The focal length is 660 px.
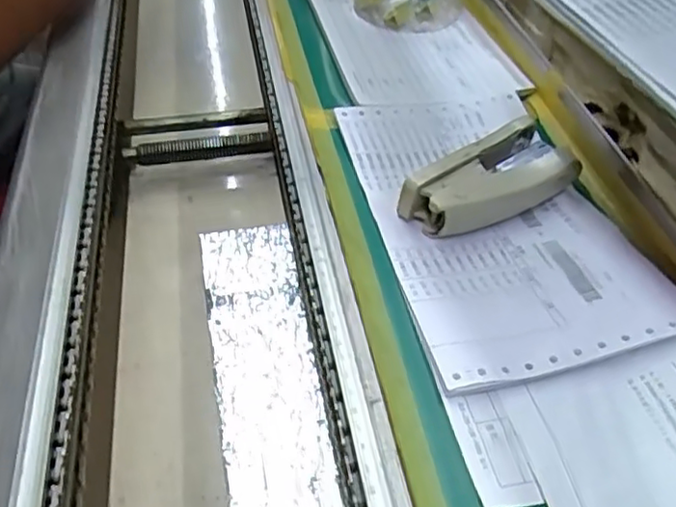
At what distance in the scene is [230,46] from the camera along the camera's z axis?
2.867ft

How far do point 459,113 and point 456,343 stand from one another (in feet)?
0.693

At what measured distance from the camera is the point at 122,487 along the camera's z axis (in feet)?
1.306

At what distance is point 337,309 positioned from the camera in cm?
35.5

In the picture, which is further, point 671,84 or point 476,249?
point 476,249

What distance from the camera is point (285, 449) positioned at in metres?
0.405

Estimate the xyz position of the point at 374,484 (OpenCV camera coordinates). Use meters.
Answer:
(0.016, 0.101, 0.286)

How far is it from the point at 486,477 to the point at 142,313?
29.9cm

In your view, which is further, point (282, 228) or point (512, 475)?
point (282, 228)

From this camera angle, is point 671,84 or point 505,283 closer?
point 671,84

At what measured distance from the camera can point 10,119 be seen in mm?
751

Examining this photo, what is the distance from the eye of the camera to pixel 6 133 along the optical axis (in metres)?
0.761

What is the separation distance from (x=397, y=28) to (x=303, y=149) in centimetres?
18.4

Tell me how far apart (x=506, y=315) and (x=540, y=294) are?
0.089 feet

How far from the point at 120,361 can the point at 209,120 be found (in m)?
0.258

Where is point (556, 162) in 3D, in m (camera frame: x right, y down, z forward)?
(0.135, -0.056, 0.404)

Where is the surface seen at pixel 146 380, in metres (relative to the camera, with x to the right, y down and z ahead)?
(-0.132, 0.087, 0.450)

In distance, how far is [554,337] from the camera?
0.330 m

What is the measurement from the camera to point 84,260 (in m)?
0.393

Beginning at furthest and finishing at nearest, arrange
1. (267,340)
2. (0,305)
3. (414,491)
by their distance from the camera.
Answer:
1. (267,340)
2. (0,305)
3. (414,491)

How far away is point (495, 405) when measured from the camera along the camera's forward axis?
0.305 metres

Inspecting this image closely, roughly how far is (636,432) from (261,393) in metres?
0.231

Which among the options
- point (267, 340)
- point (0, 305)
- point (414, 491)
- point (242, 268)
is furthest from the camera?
point (242, 268)
